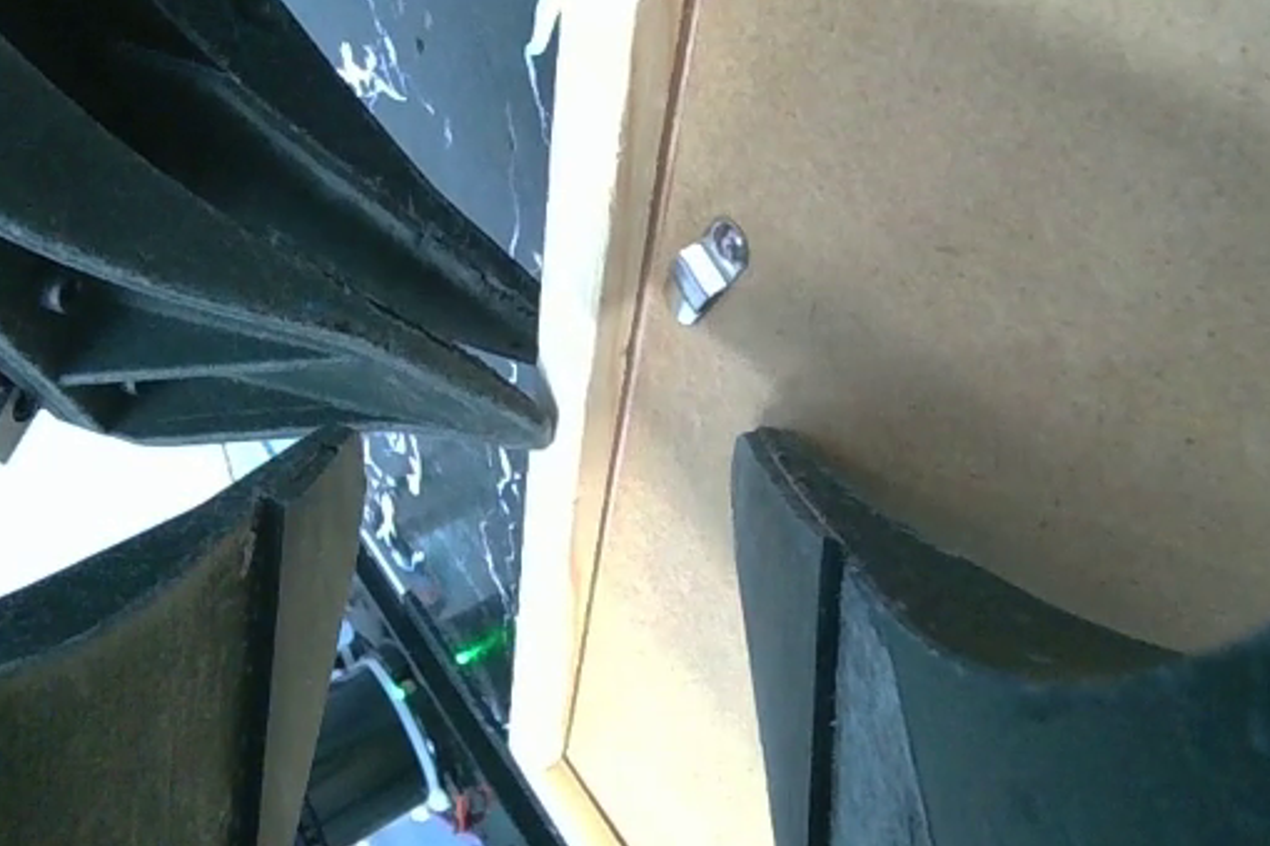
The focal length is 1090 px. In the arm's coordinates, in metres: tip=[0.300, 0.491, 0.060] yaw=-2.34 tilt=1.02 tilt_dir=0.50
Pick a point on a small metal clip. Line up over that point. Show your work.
Small metal clip: at (704, 268)
Where the gripper would land: (693, 385)
Offset right in the image ~ 0.002 m
Offset up in the image ~ 0.023 m
Image right, in the arm's axes = (cos(yaw), sin(yaw)) = (cos(-2.34), sin(-2.34)) = (-0.696, -0.718)
Image up, in the arm's axes = (-sin(yaw), cos(yaw)) = (0.718, -0.696)
Move = offset right * image right + offset up * image up = 0.002 * (-0.696, -0.718) + 0.023 * (0.718, -0.696) = (0.015, -0.017) m
New position = tip + move = (0.300, 0.491) + (0.015, -0.017) = (0.315, 0.474) m
Length of the move = sqrt(0.015**2 + (-0.017)**2) = 0.023 m
Already lined up (within 0.02 m)? 0.023 >= 0.02, so no
